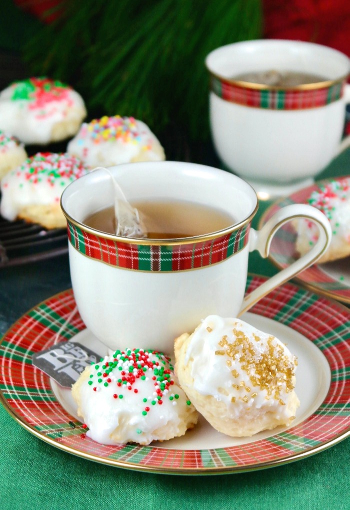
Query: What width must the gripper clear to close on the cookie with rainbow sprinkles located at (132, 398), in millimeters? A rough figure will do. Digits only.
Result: 50
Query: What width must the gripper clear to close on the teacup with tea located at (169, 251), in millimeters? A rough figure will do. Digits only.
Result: 83
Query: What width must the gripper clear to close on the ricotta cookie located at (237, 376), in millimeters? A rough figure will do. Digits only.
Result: 56
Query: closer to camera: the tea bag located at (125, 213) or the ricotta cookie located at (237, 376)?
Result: ricotta cookie
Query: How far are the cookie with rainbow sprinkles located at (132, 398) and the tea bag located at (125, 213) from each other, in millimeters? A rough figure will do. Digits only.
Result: 96
